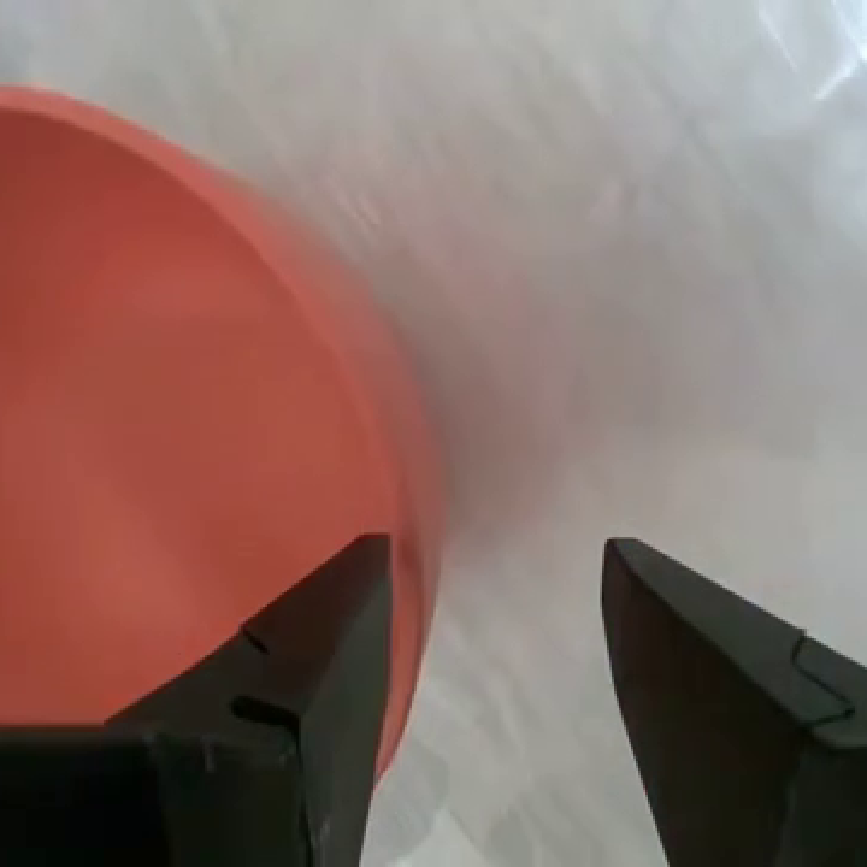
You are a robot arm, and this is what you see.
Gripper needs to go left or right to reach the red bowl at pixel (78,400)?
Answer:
Left.
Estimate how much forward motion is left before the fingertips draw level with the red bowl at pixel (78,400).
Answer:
8.7 cm.
